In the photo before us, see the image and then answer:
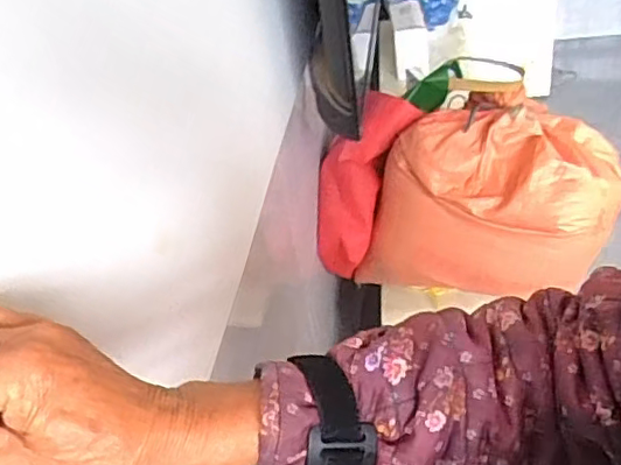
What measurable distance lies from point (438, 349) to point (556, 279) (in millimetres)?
922

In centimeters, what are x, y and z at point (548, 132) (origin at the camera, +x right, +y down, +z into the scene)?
(41.3, -17.4, 113.1)

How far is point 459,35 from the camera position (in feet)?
7.23

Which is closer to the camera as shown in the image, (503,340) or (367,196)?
(503,340)

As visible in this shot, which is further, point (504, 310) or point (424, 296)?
point (424, 296)

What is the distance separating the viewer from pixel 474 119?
1169mm

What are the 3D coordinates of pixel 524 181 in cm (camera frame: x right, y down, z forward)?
(35.2, -8.4, 107.1)

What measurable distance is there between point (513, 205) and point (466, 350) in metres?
0.80

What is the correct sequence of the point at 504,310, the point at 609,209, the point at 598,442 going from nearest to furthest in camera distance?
the point at 598,442, the point at 504,310, the point at 609,209

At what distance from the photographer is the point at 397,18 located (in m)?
1.97

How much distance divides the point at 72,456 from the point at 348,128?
0.80 m

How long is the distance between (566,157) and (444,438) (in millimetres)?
884

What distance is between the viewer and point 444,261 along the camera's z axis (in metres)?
1.21

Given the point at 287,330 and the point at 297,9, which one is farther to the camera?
the point at 287,330

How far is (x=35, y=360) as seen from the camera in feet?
0.93

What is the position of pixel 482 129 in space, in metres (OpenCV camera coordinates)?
(0.308, -0.184, 1.166)

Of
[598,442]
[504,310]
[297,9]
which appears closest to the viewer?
[598,442]

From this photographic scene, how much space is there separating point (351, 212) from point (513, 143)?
32.0cm

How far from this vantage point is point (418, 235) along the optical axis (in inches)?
47.24

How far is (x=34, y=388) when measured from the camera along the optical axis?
0.28 m

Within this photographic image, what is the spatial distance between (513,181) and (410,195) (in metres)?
0.18

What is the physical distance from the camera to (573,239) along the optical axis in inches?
43.26

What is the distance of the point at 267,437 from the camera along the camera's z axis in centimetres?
30.9
